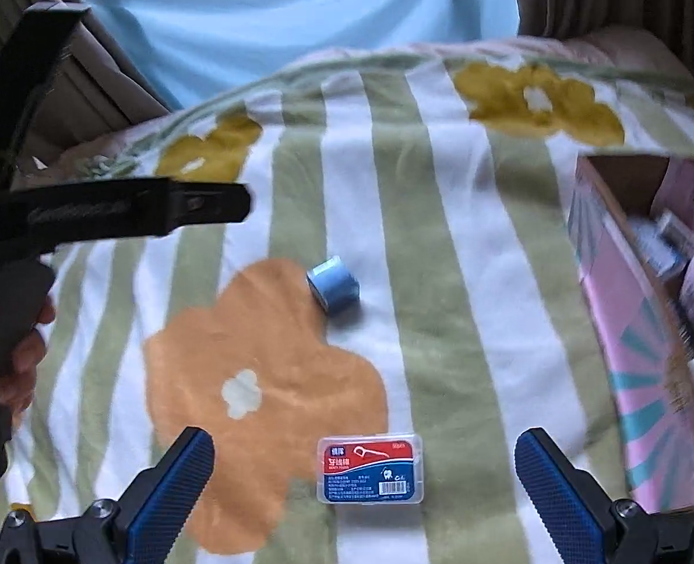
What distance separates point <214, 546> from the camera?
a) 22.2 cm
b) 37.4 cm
a
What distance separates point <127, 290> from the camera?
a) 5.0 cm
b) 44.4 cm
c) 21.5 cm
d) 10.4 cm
b
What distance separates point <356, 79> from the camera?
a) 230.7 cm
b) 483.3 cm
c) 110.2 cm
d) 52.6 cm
d
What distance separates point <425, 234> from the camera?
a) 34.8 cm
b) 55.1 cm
a
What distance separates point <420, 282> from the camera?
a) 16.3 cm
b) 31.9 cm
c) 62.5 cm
b
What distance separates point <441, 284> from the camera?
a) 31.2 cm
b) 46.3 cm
a
